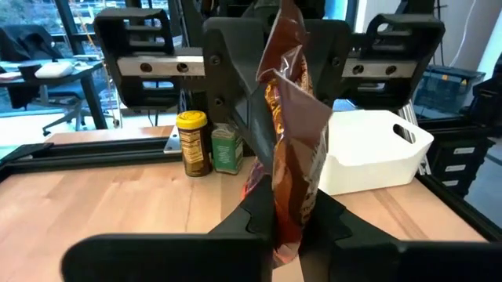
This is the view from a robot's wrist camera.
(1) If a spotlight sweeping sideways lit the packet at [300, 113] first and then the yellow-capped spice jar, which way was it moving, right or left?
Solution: left
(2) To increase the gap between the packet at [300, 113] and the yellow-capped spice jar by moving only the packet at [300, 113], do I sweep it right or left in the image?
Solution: right
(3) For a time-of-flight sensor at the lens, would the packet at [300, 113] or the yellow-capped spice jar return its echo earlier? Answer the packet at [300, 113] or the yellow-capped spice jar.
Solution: the packet
